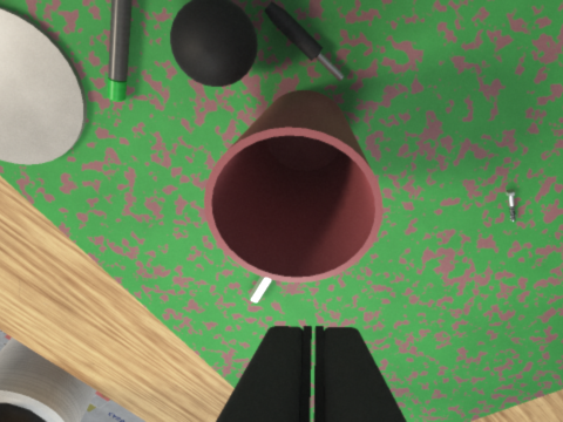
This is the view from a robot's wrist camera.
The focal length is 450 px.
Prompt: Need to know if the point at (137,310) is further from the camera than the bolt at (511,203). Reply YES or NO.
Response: YES

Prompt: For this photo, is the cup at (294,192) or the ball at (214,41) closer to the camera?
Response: The ball

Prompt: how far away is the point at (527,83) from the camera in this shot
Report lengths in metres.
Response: 0.226 m

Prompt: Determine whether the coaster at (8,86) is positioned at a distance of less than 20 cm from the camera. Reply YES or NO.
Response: NO

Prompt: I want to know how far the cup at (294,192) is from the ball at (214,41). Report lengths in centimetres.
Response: 8.6 cm

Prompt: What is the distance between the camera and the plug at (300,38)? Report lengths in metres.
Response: 0.218 m

